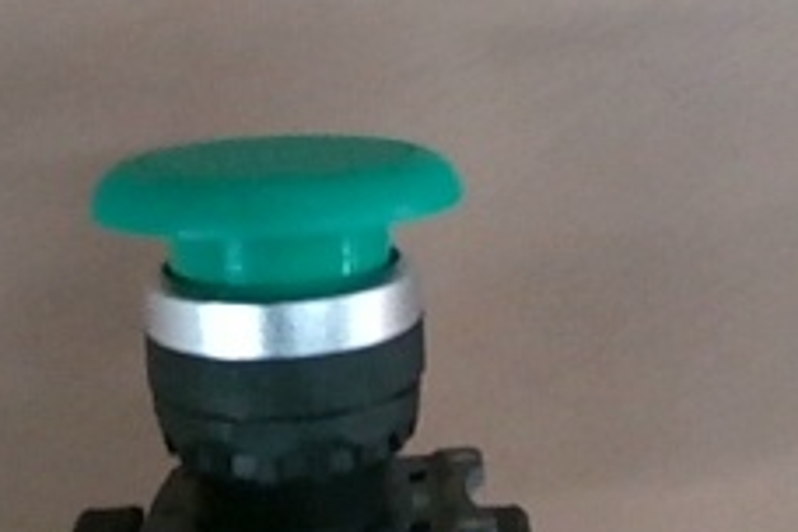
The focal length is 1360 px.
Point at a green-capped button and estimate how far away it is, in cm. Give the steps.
Location: (267, 218)
Opposite edges: (96, 218), (414, 218)
Apparent span = 414 - 96 = 318 px
Real span ≈ 3.3 cm
Depth = focal length * real span / apparent span = 1360 * 3.3 / 318 = 14.1 cm
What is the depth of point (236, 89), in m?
0.22
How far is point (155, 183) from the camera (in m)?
0.14
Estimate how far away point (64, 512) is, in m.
0.23
